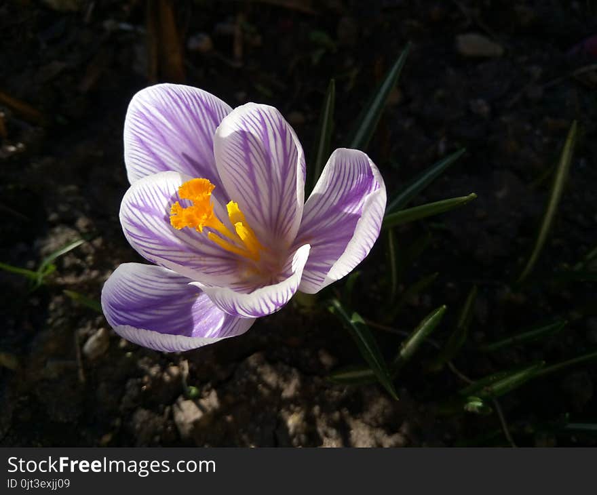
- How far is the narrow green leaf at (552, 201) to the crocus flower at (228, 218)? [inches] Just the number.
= 3.2
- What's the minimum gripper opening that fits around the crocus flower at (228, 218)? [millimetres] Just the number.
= 63
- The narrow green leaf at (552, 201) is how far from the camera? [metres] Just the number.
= 0.220
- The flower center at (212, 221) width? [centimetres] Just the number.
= 0.9
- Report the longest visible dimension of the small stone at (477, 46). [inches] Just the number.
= 0.6
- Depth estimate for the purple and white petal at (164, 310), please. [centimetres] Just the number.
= 18.9
